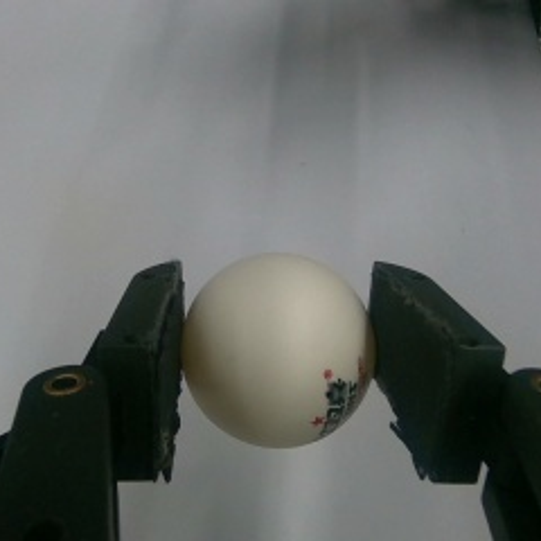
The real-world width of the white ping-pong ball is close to 3.3 cm.
